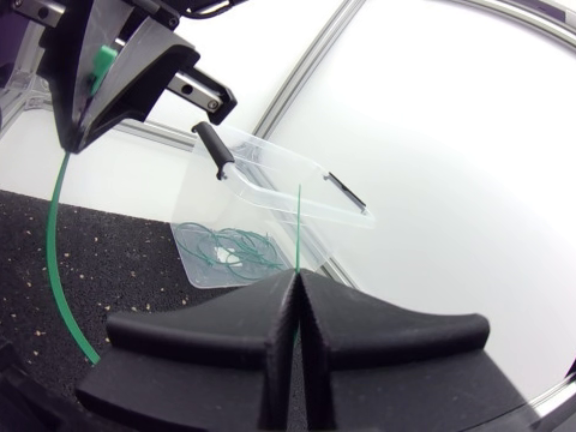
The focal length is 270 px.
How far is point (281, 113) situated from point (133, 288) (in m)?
0.686

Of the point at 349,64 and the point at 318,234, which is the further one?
the point at 349,64

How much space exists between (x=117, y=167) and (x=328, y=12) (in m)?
0.733

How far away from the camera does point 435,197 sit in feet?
1.563

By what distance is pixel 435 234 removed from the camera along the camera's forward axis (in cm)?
46.7

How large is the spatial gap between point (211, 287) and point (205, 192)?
13.3 cm

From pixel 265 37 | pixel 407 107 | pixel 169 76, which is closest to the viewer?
pixel 169 76

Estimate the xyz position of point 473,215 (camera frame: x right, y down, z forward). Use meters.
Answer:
(0.338, 0.003, 0.418)

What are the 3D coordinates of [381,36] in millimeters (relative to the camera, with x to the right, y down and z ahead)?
(251, -491, 600)

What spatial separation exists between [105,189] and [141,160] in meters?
0.165

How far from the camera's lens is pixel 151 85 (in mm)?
111

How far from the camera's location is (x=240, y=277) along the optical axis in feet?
1.339

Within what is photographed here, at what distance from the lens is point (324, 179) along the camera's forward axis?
0.525 m

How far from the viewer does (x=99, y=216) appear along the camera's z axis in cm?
32.4

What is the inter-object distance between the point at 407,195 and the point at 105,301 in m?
0.541

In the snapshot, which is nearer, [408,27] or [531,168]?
[531,168]

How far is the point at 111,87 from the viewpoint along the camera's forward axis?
6.0 centimetres

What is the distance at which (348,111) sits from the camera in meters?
0.648

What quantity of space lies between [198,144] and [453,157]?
1.497ft

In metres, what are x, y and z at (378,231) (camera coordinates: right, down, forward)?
(0.191, 0.033, 0.555)

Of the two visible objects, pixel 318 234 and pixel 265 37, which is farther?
pixel 265 37

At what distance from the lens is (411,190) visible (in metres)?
0.514

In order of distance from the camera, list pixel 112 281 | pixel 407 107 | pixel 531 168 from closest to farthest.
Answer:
pixel 112 281 → pixel 531 168 → pixel 407 107
